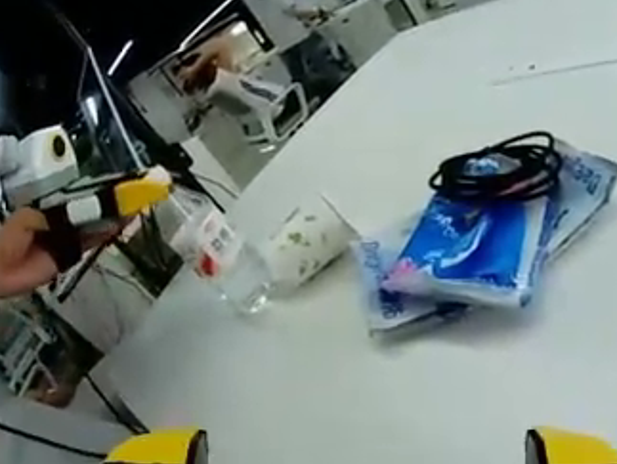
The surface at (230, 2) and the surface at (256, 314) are 5.320 m apart.
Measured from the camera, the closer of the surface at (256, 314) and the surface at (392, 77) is the surface at (256, 314).
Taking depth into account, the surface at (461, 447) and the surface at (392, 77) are 0.736 m apart.
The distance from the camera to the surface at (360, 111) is 0.707 m.
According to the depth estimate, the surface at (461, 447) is 0.183 m from the camera.
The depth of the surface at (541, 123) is 0.355 m.
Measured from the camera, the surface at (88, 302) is 1.627 m away.
